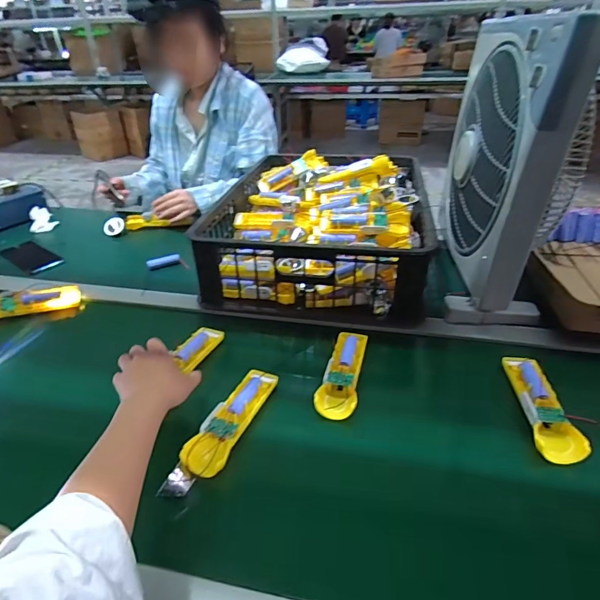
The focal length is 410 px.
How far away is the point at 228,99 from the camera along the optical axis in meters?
1.075

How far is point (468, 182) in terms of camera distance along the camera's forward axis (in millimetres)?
678

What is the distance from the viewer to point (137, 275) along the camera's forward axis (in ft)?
3.407

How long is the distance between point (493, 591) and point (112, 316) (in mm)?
793

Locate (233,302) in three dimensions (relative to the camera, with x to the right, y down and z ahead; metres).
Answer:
(-0.118, 0.005, 0.728)

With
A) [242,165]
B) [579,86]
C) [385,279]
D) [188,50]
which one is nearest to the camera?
[579,86]

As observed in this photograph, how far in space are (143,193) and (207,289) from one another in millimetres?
581

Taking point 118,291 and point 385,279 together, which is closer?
point 385,279

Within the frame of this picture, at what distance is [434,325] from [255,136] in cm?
70.2

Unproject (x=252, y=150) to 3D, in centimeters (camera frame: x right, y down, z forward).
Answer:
(-12.5, -39.6, 109.6)

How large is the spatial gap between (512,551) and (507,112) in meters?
0.639

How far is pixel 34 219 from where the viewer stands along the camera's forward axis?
3.369 feet

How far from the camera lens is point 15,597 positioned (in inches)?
8.68

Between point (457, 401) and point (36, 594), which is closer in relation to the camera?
point (36, 594)

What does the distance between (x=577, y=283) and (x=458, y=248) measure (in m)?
0.249

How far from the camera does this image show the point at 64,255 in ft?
3.239

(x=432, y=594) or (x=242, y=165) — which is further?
(x=242, y=165)

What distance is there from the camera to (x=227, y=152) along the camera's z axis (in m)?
1.116

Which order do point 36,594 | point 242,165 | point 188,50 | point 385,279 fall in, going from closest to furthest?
point 36,594
point 385,279
point 188,50
point 242,165

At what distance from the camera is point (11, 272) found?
2.920ft

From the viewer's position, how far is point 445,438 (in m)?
0.758

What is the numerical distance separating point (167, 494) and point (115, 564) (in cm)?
16.8

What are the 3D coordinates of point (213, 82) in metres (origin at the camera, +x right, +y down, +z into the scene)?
(-0.224, -0.559, 1.069)
